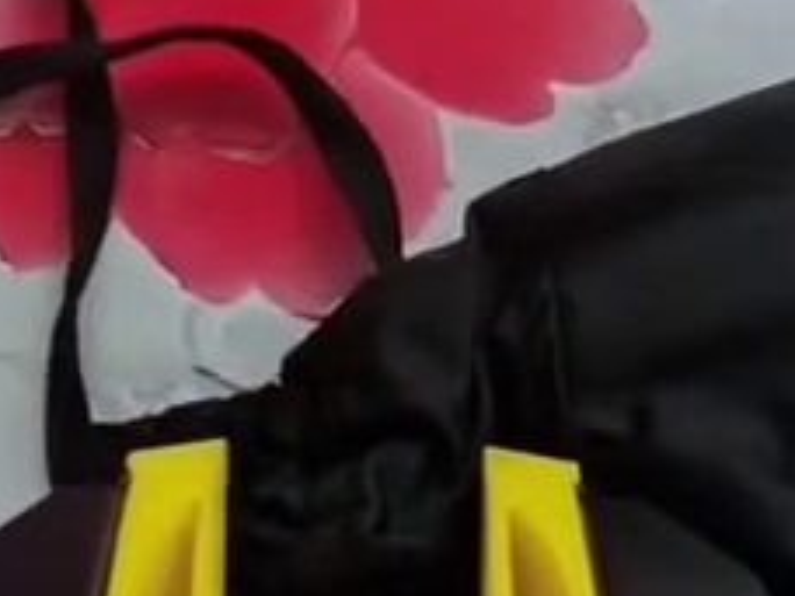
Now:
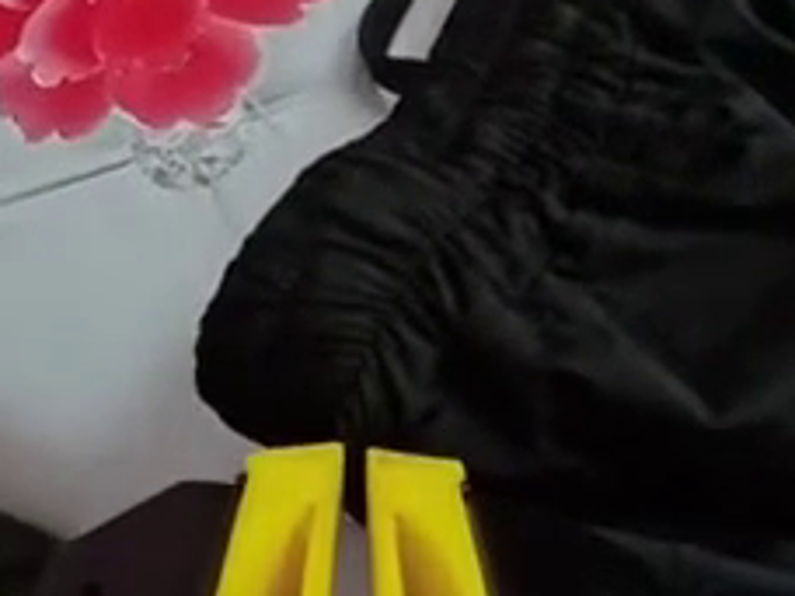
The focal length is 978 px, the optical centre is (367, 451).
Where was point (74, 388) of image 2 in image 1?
out of view
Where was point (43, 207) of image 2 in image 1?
out of view
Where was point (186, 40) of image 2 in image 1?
out of view
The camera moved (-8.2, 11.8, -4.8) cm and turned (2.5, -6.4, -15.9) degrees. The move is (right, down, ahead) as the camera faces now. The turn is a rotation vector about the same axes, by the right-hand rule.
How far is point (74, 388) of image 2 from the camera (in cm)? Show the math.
In image 1: out of view, so can't triangulate
Depth ≈ 24.8 cm
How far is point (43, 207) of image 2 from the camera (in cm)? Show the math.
In image 1: out of view, so can't triangulate
Depth ≈ 25.0 cm
